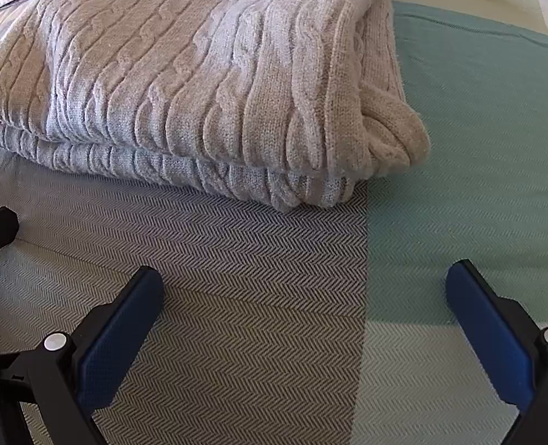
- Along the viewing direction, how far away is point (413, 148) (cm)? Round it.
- I'd say 10 cm.
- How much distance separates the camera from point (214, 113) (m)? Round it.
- Somewhere near 0.09 m.
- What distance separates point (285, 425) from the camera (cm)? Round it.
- I'd estimate 9 cm.
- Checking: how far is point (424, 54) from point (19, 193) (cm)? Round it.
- 24 cm
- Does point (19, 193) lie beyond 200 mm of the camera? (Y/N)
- N
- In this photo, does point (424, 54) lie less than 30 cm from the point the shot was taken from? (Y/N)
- Y
